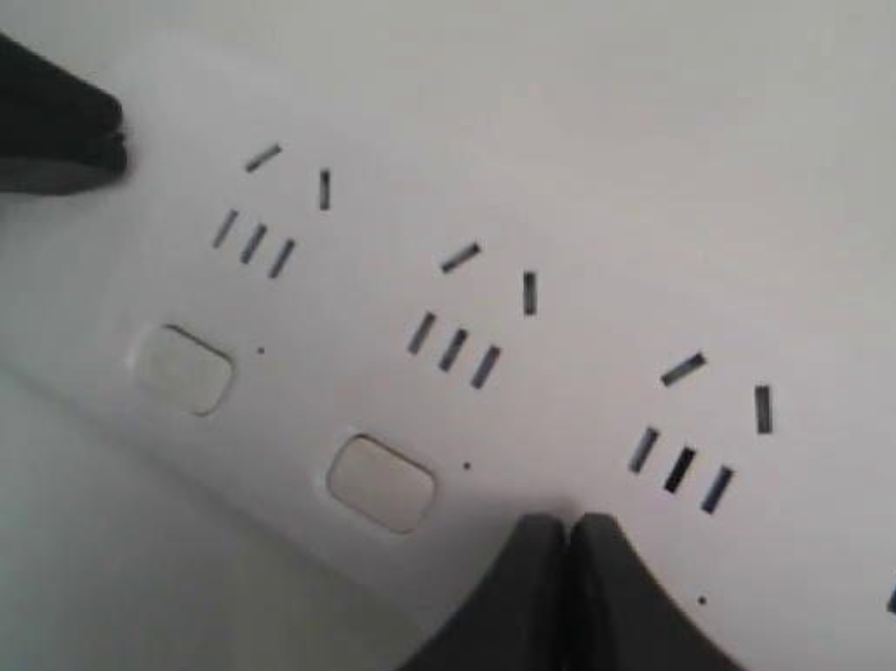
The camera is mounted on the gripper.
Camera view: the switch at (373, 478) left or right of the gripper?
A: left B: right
A: left

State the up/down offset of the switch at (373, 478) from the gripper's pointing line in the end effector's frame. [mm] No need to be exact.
10 mm up

